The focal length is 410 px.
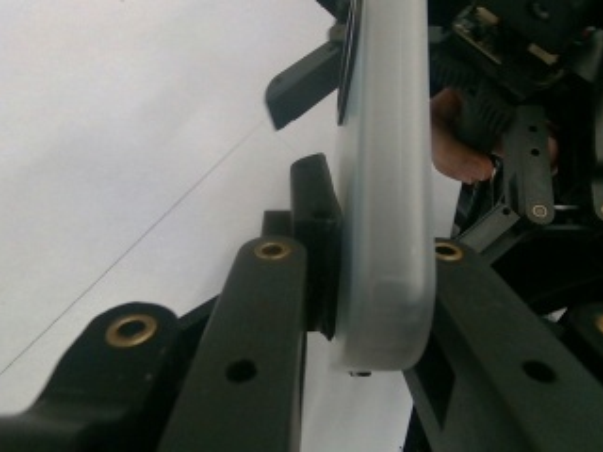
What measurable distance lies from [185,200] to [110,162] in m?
0.048

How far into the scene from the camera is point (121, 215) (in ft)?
0.758

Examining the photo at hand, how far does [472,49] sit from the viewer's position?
16.8cm

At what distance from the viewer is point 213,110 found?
0.309 m

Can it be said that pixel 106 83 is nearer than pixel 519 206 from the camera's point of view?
No

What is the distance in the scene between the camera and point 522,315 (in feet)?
0.204

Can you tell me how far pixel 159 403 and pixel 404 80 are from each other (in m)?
0.068

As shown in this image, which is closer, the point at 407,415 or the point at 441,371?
the point at 441,371

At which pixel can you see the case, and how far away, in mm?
(385,170), 72 mm

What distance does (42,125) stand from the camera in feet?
0.767

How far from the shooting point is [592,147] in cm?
15.1

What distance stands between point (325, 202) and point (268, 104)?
0.100 meters

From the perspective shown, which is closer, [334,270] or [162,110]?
[334,270]

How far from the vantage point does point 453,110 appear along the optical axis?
0.667ft

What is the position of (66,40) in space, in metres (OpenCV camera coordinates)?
(-0.155, -0.123, 0.271)

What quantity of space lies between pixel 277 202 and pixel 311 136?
0.286ft

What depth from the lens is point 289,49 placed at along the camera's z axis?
0.405m

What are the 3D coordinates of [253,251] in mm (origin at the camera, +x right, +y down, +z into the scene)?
(-10, 5, 82)
